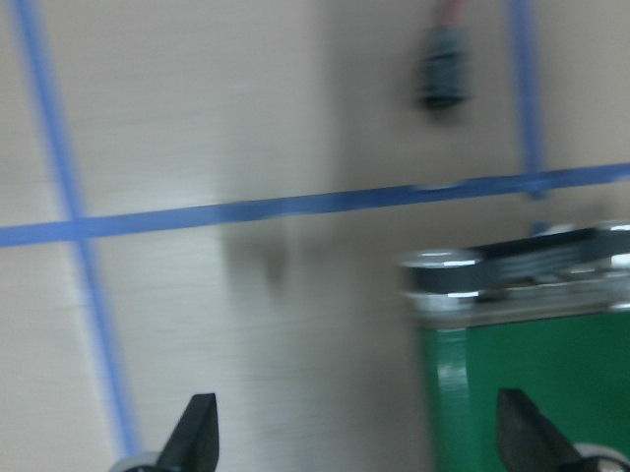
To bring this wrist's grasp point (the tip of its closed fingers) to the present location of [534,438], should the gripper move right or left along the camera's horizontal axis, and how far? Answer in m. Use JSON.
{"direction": "right", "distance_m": 0.044}

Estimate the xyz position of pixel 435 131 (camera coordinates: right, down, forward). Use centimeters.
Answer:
(6.2, -5.6, 23.9)

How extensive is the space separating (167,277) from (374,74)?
0.493ft

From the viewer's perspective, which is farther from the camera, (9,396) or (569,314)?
(9,396)

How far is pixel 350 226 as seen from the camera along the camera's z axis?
243 millimetres

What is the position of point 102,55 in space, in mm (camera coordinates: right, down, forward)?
(-104, -89, 221)

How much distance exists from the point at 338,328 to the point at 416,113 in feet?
0.401

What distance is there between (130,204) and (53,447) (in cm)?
14.3

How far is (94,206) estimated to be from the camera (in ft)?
0.761

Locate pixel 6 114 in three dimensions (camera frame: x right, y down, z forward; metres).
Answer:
(-0.152, -0.060, 0.222)

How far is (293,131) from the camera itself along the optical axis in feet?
0.767

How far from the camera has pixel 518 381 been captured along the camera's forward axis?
184 mm

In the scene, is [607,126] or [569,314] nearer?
[569,314]

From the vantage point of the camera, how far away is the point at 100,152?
0.749ft

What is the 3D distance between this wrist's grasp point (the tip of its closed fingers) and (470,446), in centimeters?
6.4

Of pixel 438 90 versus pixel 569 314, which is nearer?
pixel 569 314

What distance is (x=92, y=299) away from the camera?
239 millimetres

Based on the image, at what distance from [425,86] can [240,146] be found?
9.7cm

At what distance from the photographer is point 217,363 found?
25.0 centimetres

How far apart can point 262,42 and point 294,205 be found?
0.082 meters

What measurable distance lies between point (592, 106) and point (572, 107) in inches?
0.44

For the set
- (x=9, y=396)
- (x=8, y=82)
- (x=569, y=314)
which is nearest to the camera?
(x=569, y=314)

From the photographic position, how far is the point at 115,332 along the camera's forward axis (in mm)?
243

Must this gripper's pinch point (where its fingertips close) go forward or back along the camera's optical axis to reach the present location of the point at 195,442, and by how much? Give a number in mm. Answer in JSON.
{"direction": "back", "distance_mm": 39}

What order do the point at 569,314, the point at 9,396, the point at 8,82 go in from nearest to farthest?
the point at 569,314 → the point at 8,82 → the point at 9,396

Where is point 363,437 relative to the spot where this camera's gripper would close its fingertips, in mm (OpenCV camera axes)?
(14, 57, 101)

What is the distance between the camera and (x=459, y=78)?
0.751 ft
